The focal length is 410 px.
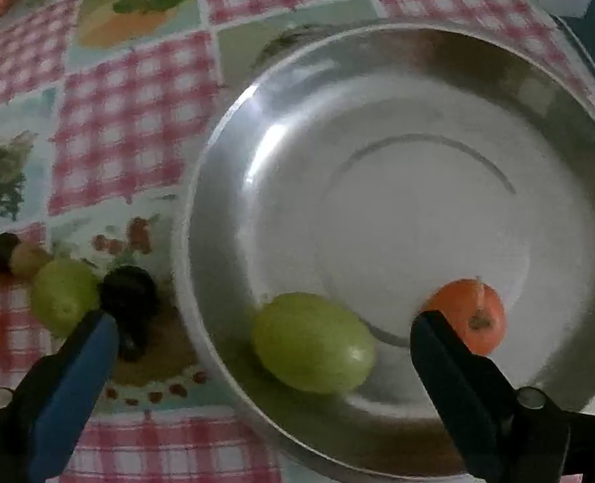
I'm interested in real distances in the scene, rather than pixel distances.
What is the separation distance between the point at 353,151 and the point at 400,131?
30mm

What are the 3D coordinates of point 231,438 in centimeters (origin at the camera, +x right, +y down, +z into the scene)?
(-2.8, 9.2, 17.3)

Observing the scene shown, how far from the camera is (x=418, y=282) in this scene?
0.19 metres

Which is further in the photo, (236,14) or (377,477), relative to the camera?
(236,14)

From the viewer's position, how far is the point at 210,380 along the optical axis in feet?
0.60

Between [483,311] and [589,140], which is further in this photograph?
[589,140]

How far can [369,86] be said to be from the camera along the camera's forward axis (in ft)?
0.72

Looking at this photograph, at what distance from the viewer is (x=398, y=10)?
0.25 meters

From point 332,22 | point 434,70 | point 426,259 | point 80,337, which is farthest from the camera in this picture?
point 332,22

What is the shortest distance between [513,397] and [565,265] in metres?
0.14

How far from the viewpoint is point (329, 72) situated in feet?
0.70

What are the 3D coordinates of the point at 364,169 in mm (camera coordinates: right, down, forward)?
(36, -37, 211)

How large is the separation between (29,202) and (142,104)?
0.10 meters

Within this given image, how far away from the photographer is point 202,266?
0.574ft

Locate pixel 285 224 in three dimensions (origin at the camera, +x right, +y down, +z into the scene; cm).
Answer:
(-0.6, -0.8, 20.3)

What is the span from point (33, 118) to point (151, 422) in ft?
0.77

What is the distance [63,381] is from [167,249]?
0.14m

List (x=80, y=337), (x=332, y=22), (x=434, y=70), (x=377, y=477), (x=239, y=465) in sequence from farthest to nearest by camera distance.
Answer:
(x=332, y=22) > (x=434, y=70) > (x=239, y=465) > (x=377, y=477) > (x=80, y=337)

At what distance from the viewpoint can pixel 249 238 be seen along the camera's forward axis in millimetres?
200

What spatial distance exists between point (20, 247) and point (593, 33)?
17.00 inches

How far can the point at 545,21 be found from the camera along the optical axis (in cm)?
23.5

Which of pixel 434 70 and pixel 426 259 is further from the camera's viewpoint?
pixel 434 70

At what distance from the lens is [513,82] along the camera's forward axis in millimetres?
198
